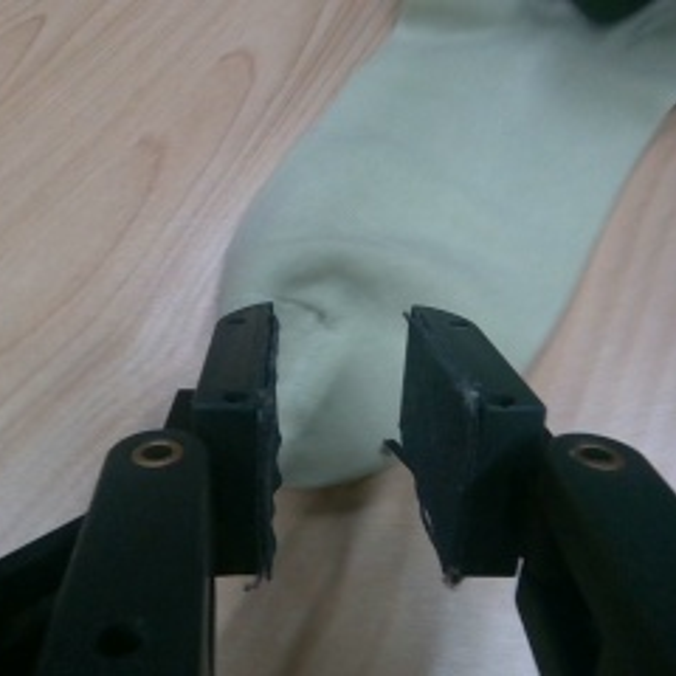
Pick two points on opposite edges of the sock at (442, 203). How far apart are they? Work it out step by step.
True size ≈ 7.8 cm
Edges: (323, 121), (570, 292)
Apparent size = √((570 − 323)² + (292 − 121)²) = 300 px
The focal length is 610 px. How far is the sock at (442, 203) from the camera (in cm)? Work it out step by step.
Distance = focal length × true size ÷ apparent size = 610 × 7.8 ÷ 300 = 15.9 cm
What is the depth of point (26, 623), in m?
0.06
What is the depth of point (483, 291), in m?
0.14
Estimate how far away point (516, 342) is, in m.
0.14
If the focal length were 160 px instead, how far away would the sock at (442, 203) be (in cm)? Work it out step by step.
Distance = focal length × true size ÷ apparent size = 160 × 7.8 ÷ 300 = 4.2 cm
